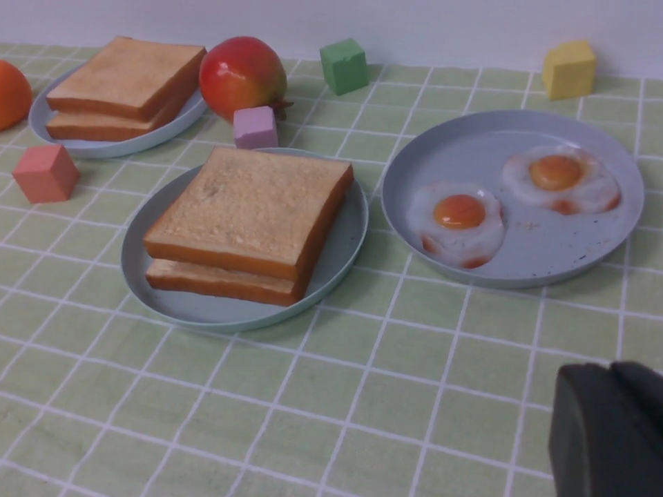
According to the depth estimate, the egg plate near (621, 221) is 438 millimeters from the camera.
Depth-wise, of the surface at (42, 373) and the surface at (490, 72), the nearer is the surface at (42, 373).
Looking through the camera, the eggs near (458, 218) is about 456 millimeters away.
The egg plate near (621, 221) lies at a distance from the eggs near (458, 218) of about 113 millimeters.
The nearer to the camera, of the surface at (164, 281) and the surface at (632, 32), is the surface at (164, 281).
